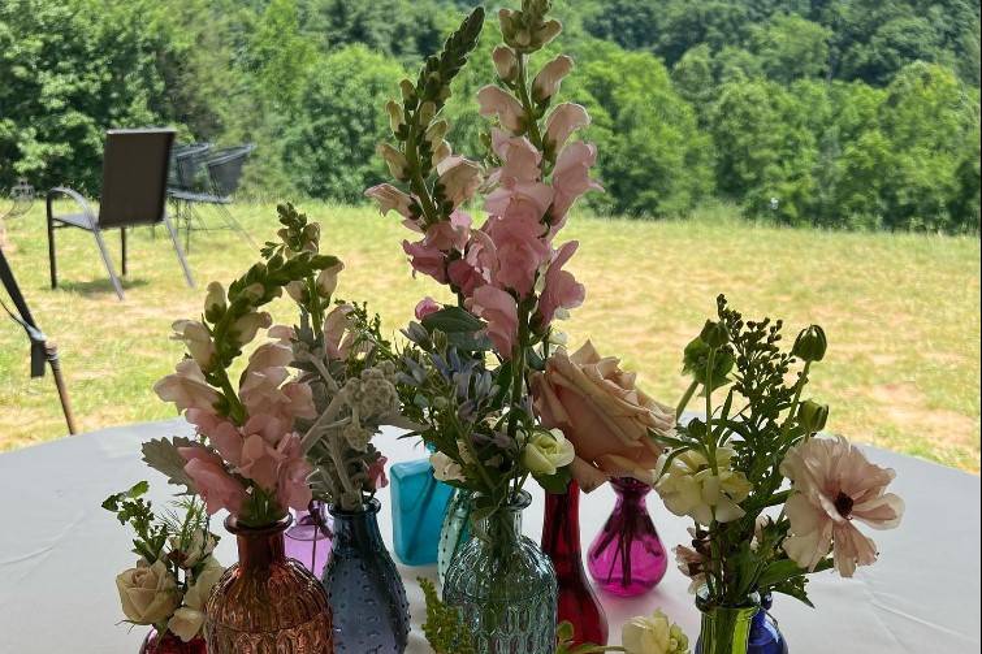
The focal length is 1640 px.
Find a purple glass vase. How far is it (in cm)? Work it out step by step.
Location: (628, 545)
Edges: (624, 596), (631, 479)
Span in the image = sqrt((631 - 624)^2 + (596 - 479)^2) = 117 px
True span: about 12.0 cm
Depth = focal length * true span / span in the image = 1640 * 12.0 / 117 = 168.2 cm
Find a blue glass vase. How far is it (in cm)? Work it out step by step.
Location: (416, 511)
Edges: (416, 460), (418, 564)
Span in the image = sqrt((418 - 416)^2 + (564 - 460)^2) = 104 px
True span: about 10.9 cm
Depth = focal length * true span / span in the image = 1640 * 10.9 / 104 = 171.9 cm
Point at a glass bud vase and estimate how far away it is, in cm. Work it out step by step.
Location: (571, 567)
Edges: (556, 493), (588, 641)
Span in the image = sqrt((588 - 556)^2 + (641 - 493)^2) = 151 px
True span: about 14.1 cm
Depth = focal length * true span / span in the image = 1640 * 14.1 / 151 = 153.1 cm
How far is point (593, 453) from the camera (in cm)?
142.5
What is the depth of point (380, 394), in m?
1.215
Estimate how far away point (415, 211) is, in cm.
137.0
